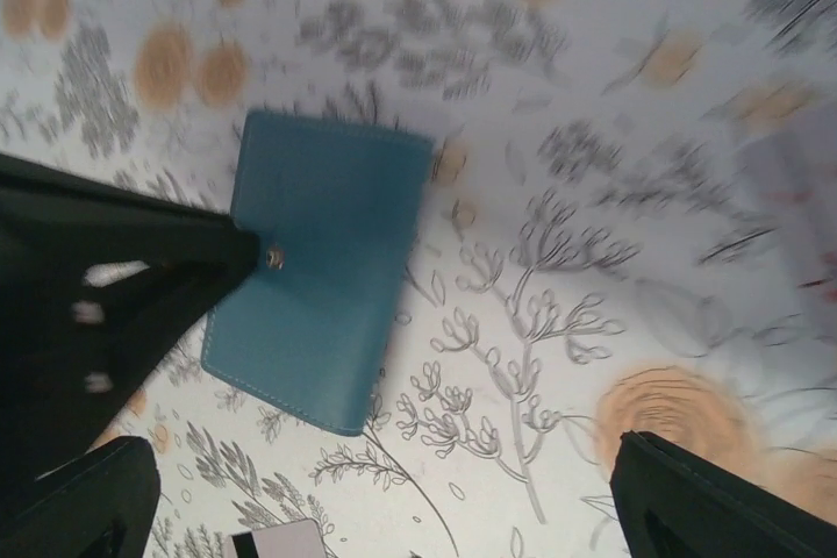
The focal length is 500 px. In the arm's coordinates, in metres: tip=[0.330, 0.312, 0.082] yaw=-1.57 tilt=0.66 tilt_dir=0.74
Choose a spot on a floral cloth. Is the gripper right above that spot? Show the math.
Floral cloth: pixel (598, 320)
Spot straight below the gripper: (503, 392)
Error right in the image ≈ 0.028 m
Error up in the image ≈ 0.023 m
Image right, in the arm's axes = (cos(yaw), sin(yaw)) = (cos(-1.57), sin(-1.57)) = (0.001, -1.000)
Image up, in the arm's axes = (-sin(yaw), cos(yaw)) = (1.000, 0.001)
Move = error right * image right + error up * image up = 0.028 * (0.001, -1.000) + 0.023 * (1.000, 0.001) = (0.023, -0.028) m
Target = tip + move = (0.330, 0.312) + (0.023, -0.028) = (0.353, 0.284) m
Length of the move = sqrt(0.023^2 + (-0.028)^2) = 0.036 m
Lined up (within 0.02 m)? 0.036 >= 0.02, so no
